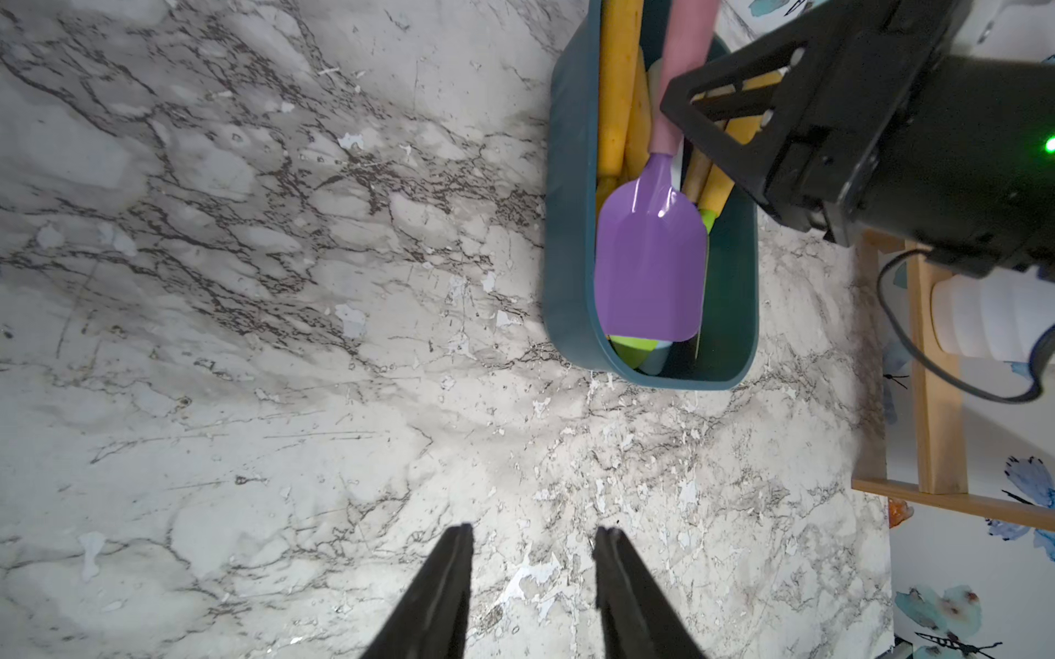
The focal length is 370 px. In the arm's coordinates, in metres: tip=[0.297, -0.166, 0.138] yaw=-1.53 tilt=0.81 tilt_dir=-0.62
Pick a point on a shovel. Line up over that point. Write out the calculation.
Shovel: pixel (650, 267)
Going straight down, the gripper lands at: (404, 465)
Offset right in the image ≈ 0.114 m
Offset up in the image ≈ 0.102 m
Image right, in the arm's axes = (cos(yaw), sin(yaw)) = (cos(-1.53), sin(-1.53)) = (0.041, -0.999)
Image up, in the arm's axes = (-sin(yaw), cos(yaw)) = (0.999, 0.041)
Move = offset right × image right + offset up × image up = 0.114 × (0.041, -0.999) + 0.102 × (0.999, 0.041) = (0.107, -0.110) m
Target = tip + move = (0.297, -0.166) + (0.107, -0.110) = (0.404, -0.276) m
Length of the move = √(0.107² + (-0.110)²) = 0.153 m
Lined up already (within 0.02 m)? 0.153 ≥ 0.02, so no
